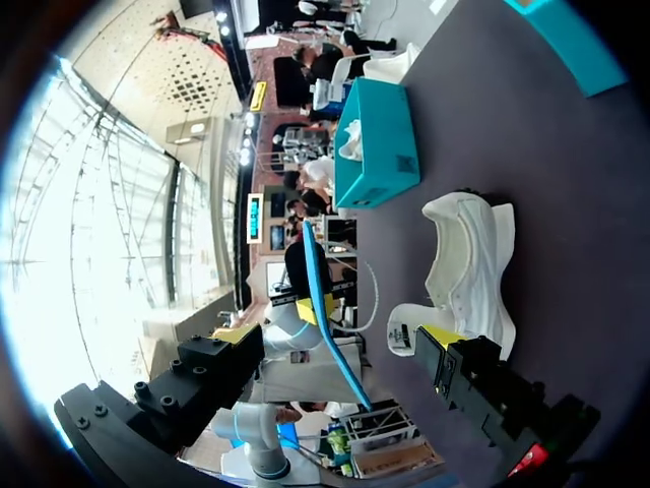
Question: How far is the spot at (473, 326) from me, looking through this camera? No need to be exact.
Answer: 0.20 m.

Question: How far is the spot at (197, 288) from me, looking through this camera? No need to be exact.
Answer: 5.81 m.

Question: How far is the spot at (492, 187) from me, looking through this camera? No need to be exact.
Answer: 0.25 m.

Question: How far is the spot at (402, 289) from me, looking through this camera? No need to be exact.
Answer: 0.57 m.

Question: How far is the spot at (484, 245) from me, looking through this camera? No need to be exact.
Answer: 0.21 m.

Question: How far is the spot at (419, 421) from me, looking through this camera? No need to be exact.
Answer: 0.40 m.

